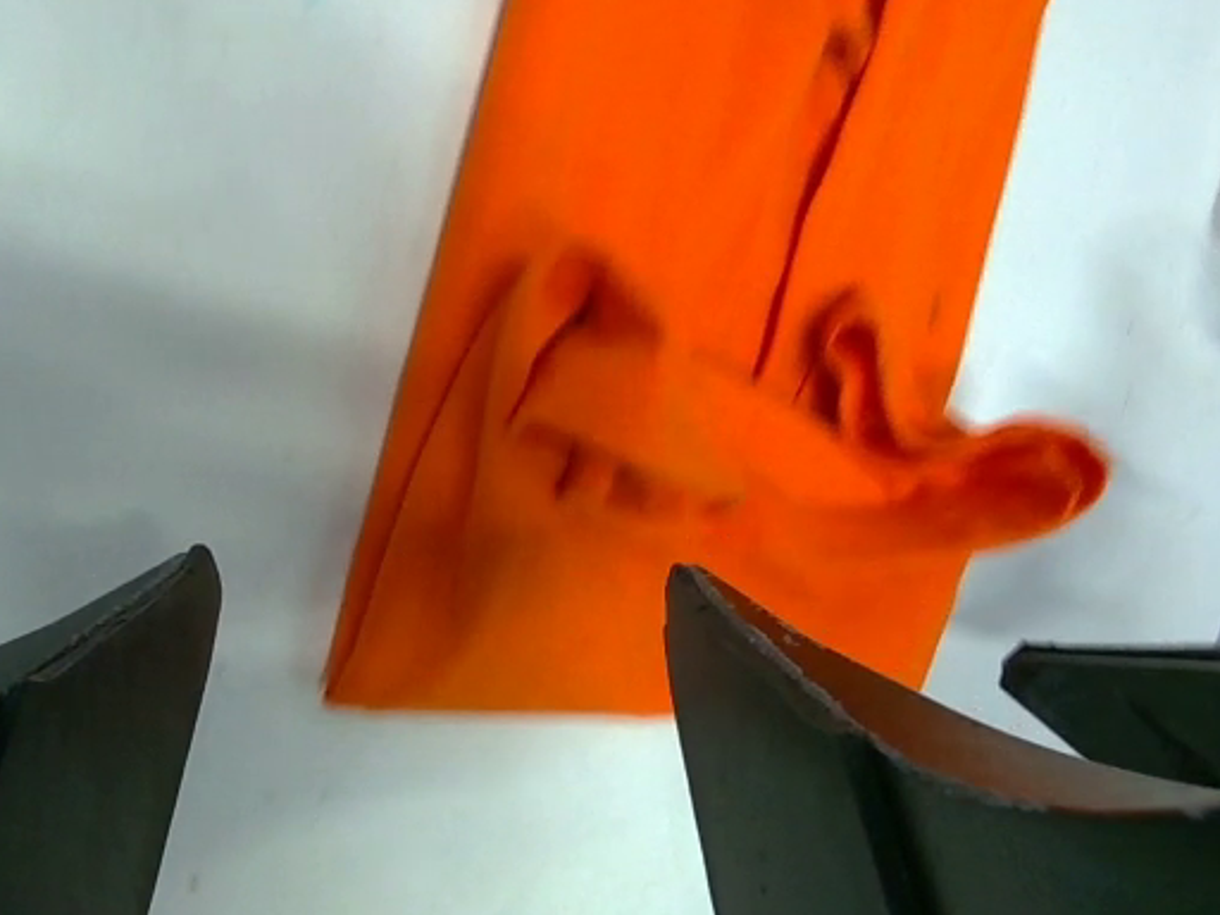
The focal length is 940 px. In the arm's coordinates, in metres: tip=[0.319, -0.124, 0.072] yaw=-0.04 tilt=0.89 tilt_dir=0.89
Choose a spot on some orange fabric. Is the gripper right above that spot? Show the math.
Orange fabric: at (699, 308)
Going straight down, the gripper lands at: (274, 501)
Error right in the picture ≈ 0.118 m
Error up in the picture ≈ 0.040 m
Picture right, in the arm's axes = (cos(yaw), sin(yaw)) = (cos(-0.04), sin(-0.04)) = (0.999, -0.040)
Picture up, in the arm's axes = (-sin(yaw), cos(yaw)) = (0.040, 0.999)
Move = error right × picture right + error up × picture up = 0.118 × (0.999, -0.040) + 0.040 × (0.040, 0.999) = (0.119, 0.035) m
Goal = tip + move = (0.319, -0.124) + (0.119, 0.035) = (0.438, -0.089) m
Distance to move = √(0.119² + 0.035²) = 0.124 m
Lined up (within 0.02 m)? 0.124 ≥ 0.02, so no
